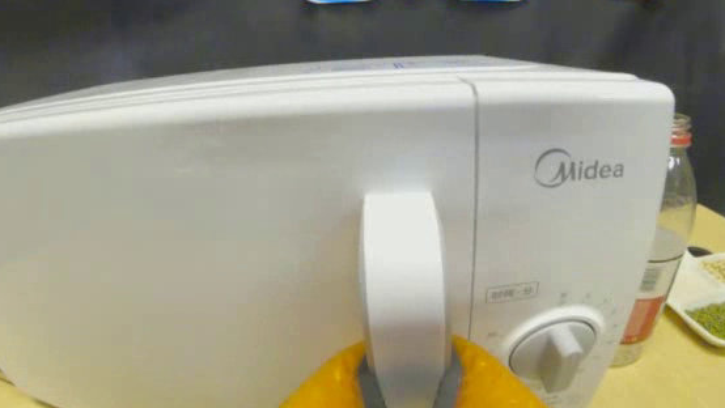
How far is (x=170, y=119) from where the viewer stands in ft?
0.398

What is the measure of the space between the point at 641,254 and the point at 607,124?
0.227 feet

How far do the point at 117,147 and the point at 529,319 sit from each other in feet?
0.554

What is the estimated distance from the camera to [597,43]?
0.580m

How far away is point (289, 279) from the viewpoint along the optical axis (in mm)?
144

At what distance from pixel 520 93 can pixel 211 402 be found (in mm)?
201

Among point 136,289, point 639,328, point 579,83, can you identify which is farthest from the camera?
point 639,328

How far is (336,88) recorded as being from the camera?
0.403ft

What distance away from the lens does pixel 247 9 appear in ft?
1.722

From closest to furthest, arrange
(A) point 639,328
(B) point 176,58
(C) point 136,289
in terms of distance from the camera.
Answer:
(C) point 136,289 → (A) point 639,328 → (B) point 176,58

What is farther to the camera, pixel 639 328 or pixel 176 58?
pixel 176 58

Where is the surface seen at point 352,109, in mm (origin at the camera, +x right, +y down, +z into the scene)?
(-3, -31, 120)

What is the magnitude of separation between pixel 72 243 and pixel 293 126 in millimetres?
110

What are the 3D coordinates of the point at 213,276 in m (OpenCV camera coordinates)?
(-0.054, 0.031, 0.144)

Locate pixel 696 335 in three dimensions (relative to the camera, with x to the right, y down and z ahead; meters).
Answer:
(0.320, 0.164, 0.298)

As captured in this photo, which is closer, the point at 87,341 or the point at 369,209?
the point at 369,209

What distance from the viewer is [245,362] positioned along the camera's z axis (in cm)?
16.0

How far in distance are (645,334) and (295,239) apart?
0.317 metres

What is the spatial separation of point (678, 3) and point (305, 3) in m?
0.713

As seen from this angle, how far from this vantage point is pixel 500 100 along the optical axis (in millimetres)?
118

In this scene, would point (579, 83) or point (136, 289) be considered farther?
point (136, 289)

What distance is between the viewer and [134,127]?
4.80 inches

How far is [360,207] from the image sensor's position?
0.434 ft
